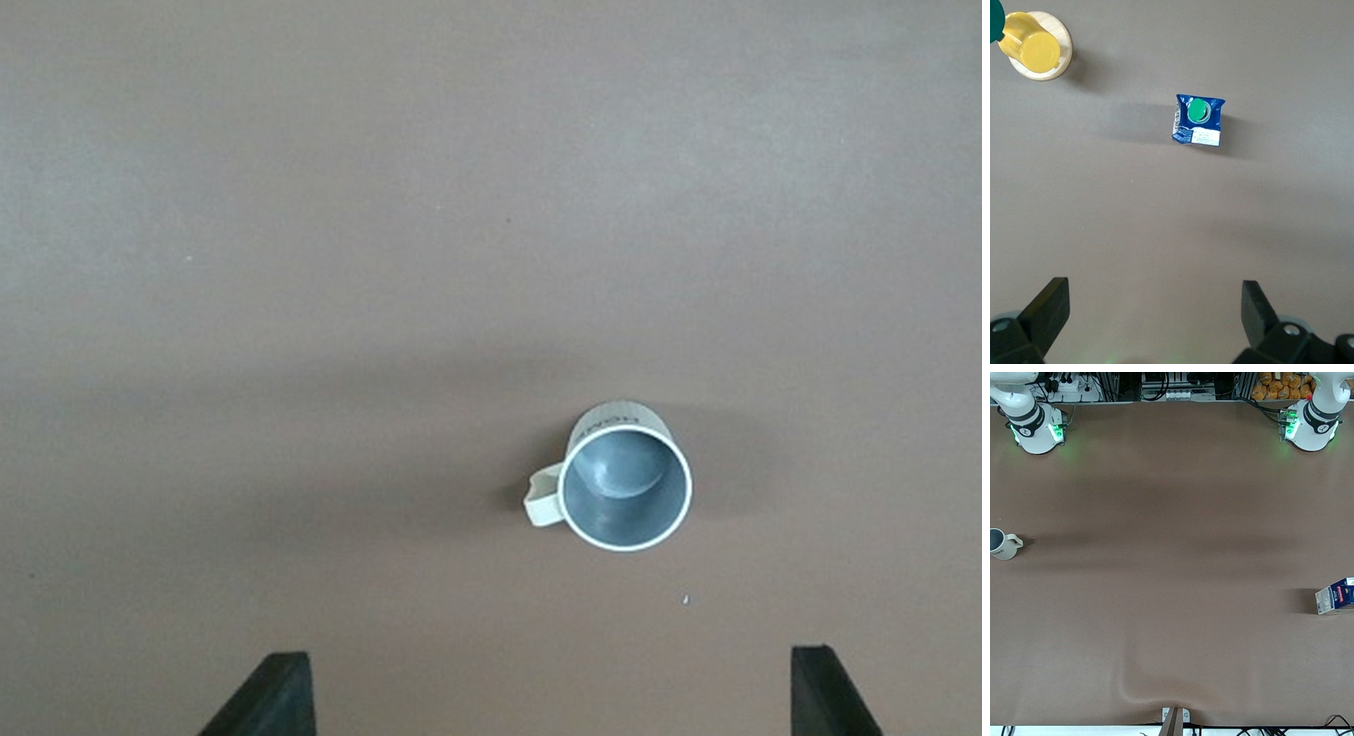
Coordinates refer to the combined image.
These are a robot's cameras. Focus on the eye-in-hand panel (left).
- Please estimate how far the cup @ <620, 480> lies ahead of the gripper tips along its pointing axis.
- Still 0.434 m.
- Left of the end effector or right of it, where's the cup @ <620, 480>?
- I'm going with right.
